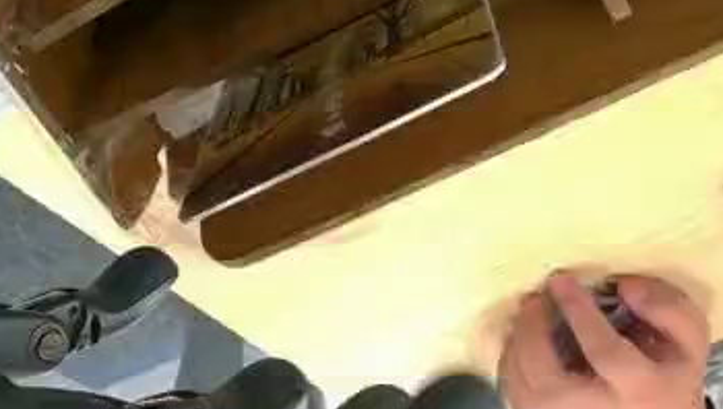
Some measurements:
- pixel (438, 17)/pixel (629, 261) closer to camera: pixel (438, 17)
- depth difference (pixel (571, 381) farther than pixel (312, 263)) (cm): 6.9
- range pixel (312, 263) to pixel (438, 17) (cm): 31.1
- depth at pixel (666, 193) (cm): 46.2
